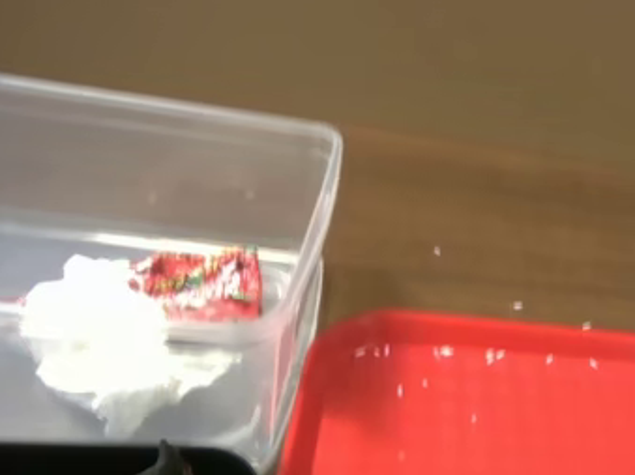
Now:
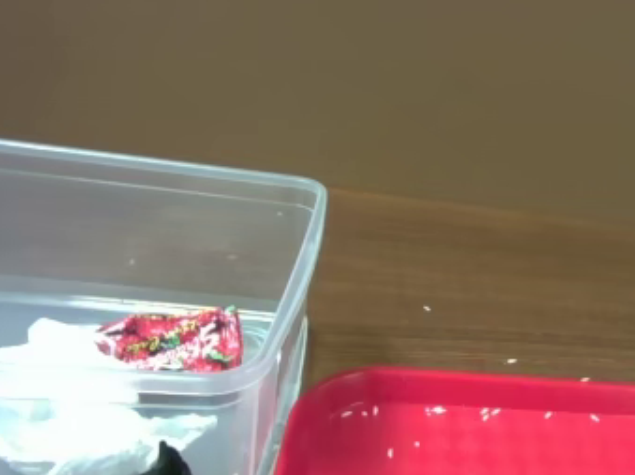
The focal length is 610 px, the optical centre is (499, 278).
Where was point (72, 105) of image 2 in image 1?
[86, 35]
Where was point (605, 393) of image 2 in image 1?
[607, 342]
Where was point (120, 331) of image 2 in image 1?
[148, 270]
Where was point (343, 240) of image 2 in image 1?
[356, 180]
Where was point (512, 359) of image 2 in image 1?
[518, 304]
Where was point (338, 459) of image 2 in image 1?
[351, 395]
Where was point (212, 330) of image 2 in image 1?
[234, 270]
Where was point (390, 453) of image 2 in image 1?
[400, 391]
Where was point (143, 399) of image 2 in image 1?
[171, 342]
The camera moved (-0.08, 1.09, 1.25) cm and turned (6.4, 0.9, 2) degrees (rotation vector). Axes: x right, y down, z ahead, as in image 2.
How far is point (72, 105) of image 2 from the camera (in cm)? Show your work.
Match in image 1: (86, 35)
Lens distortion: too large to triangulate
Depth ≈ 52.9 cm
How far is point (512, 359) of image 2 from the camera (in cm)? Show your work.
Match in image 1: (518, 304)
Lens distortion: small
With the camera's turn undone = (518, 304) rotated by (-6.4, -0.9, -2) degrees = (511, 372)
Parallax in y = 372 − 359 = 13 px
Pixels from centre = 372 − 278 = 94 px
Depth = (focal length × move down − pixels from centre × move ahead) / parallax = (610 × 1.09 − 94 × 1.25) / 13 = (664.9 − 117.5) / 13 = 547.4 / 13 = 42.1 cm
